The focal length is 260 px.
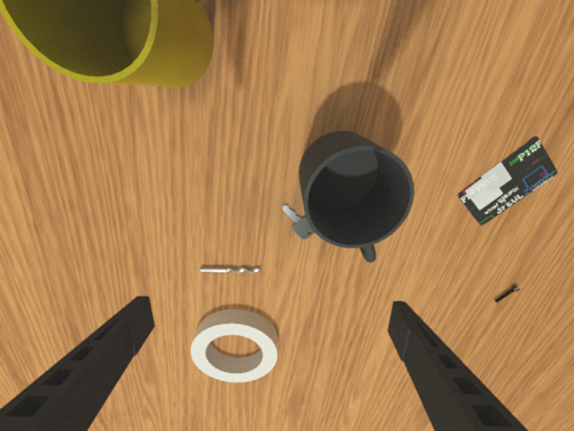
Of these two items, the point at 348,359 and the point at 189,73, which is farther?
the point at 348,359

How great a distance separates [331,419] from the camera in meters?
0.452

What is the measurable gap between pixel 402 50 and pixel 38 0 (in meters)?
0.245

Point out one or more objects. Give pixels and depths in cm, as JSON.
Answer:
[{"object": "mug", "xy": [354, 191], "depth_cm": 27.0}, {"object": "bolt", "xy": [508, 293], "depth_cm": 32.9}, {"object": "key", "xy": [299, 224], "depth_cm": 28.6}, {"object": "card", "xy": [508, 181], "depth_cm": 27.0}]

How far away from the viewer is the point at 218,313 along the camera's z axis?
0.339 metres

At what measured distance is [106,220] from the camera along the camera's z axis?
0.937 feet

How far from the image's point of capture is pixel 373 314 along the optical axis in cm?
34.8

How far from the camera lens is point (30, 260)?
30.7 centimetres

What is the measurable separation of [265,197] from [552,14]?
0.286 metres

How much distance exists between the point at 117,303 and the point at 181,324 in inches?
3.37

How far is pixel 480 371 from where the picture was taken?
40.0cm

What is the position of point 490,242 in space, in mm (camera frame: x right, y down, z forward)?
(236, 32, 302)

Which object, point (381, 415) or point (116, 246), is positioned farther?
point (381, 415)

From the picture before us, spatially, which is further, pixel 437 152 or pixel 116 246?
pixel 116 246

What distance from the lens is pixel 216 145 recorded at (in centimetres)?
25.3

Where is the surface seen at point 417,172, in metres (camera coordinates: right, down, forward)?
(0.133, -0.043, 0.266)

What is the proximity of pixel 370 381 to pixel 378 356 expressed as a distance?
0.056 m

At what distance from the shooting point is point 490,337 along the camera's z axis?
0.369 meters
